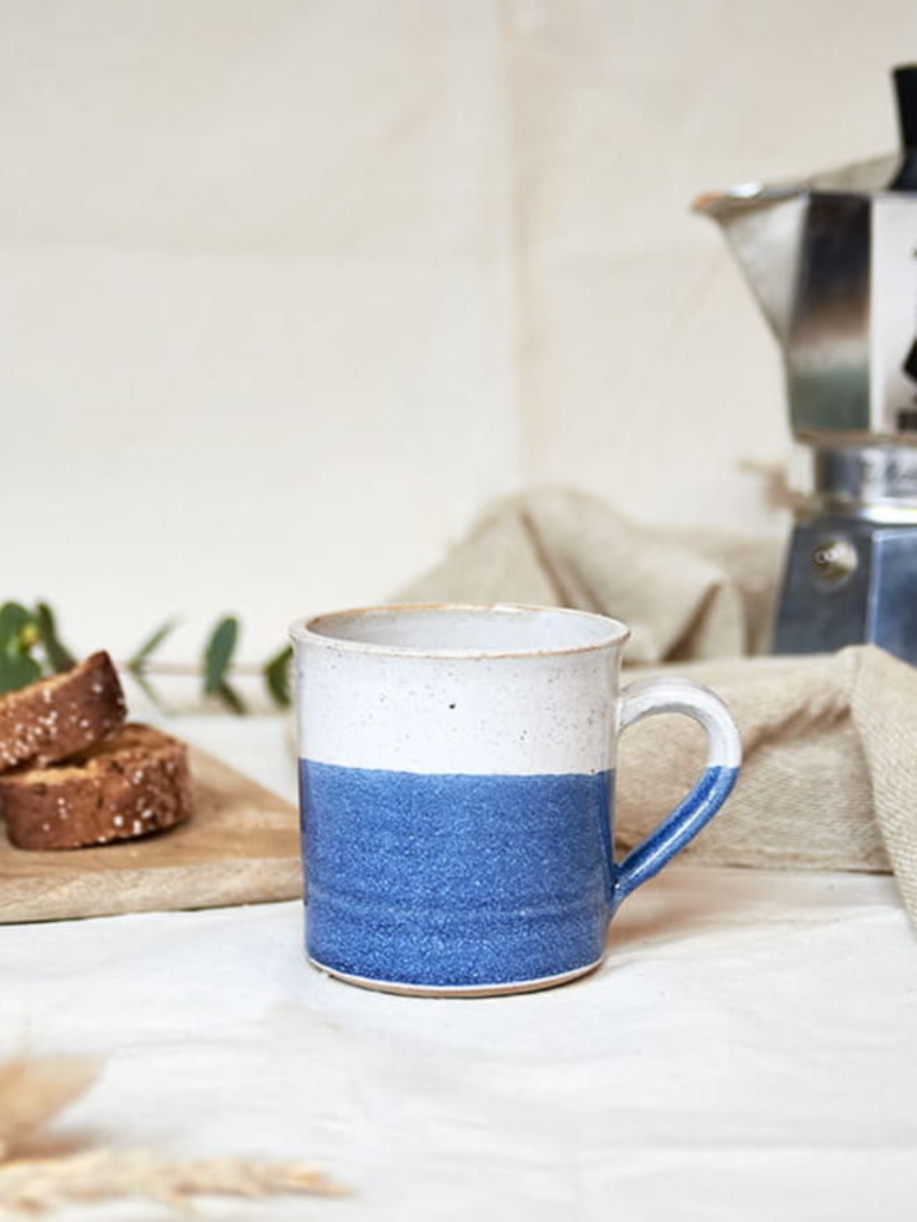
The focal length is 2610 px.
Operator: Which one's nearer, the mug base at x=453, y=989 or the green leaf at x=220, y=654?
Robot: mug base
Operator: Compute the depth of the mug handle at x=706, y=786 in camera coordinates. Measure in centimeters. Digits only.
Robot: 67.4
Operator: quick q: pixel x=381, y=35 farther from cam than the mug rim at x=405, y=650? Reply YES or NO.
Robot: YES.
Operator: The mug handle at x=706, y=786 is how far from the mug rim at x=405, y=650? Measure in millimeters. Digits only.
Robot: 94
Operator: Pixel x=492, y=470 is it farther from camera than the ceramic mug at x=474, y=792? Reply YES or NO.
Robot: YES.
